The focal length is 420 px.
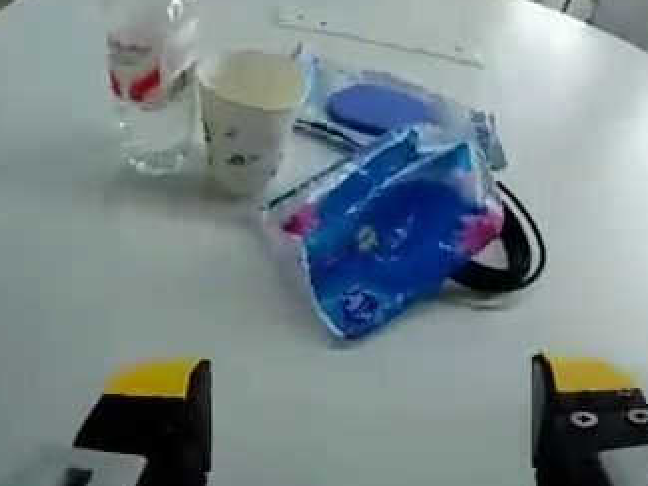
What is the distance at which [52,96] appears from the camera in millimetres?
323

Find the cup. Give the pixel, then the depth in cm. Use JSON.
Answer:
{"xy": [250, 116], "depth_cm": 23.0}

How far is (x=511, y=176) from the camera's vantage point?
1.186ft

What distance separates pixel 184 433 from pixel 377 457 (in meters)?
0.14

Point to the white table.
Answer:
(2,242)

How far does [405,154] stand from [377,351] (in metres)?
0.14

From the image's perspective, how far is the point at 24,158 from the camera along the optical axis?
10.66 inches

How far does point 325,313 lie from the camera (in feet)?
0.76

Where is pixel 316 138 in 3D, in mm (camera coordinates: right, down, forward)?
(-7, -88, 346)

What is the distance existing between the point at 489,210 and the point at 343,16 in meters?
0.43

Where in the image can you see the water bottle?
(150, 46)

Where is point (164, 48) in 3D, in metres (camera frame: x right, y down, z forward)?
(-0.095, -0.107, 0.211)

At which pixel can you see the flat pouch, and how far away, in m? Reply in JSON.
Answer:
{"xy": [389, 112], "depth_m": 0.370}

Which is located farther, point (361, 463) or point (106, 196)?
point (106, 196)

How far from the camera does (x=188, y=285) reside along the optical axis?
238mm

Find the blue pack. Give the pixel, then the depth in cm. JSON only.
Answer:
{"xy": [389, 224], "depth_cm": 25.7}

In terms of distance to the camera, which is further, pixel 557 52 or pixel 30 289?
pixel 557 52

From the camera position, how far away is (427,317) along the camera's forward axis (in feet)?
0.82

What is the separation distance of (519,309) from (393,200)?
0.12m

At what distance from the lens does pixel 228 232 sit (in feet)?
0.88

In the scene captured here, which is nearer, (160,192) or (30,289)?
(30,289)

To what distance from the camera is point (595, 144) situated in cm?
44.3
